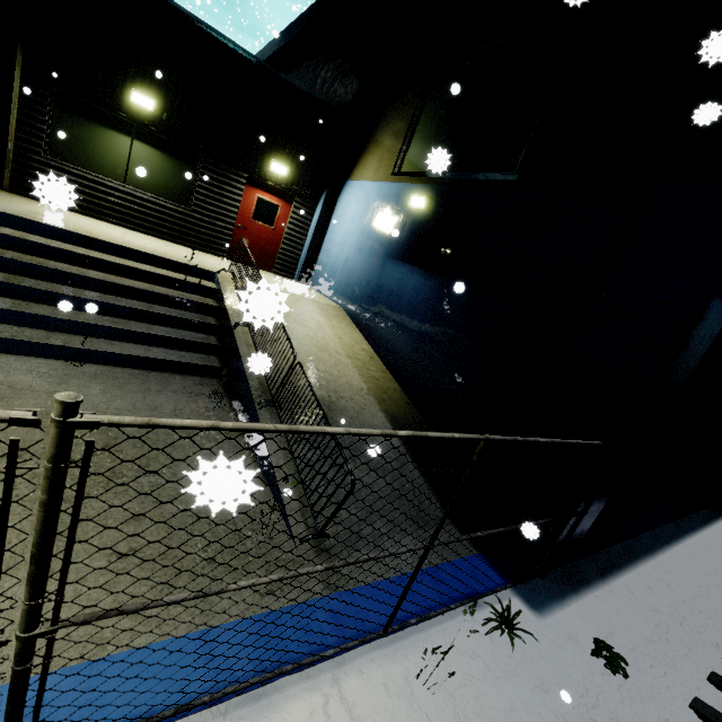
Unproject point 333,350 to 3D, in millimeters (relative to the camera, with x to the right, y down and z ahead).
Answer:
(-604, -234, 7891)

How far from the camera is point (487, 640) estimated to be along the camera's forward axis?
3586 mm

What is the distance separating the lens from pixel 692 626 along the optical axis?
497cm

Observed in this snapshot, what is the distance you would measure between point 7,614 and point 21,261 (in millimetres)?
5720

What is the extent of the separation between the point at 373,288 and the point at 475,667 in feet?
25.1

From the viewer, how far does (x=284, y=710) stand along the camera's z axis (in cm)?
247

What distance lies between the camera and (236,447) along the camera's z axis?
16.4 ft

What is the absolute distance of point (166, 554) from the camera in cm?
318

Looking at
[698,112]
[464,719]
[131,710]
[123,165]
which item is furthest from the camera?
[123,165]

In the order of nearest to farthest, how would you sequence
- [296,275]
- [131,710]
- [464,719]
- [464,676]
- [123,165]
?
[131,710], [464,719], [464,676], [123,165], [296,275]

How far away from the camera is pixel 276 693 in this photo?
254 cm

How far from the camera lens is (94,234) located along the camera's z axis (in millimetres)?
7246

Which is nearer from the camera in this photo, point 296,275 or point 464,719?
point 464,719

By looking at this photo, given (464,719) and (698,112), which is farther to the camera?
(464,719)

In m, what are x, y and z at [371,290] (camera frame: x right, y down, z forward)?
(0.28, -1.83, 9.35)

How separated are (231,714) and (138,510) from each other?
1.94 meters

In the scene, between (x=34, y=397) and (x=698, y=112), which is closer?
(x=698, y=112)

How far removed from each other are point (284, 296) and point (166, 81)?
1082 centimetres

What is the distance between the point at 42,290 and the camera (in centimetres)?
573

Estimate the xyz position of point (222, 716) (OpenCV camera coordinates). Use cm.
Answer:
(-89, 229, 232)

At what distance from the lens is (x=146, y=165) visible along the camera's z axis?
9.12 metres

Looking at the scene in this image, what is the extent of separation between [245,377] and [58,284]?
12.1 feet

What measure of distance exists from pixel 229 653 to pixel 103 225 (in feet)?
31.3
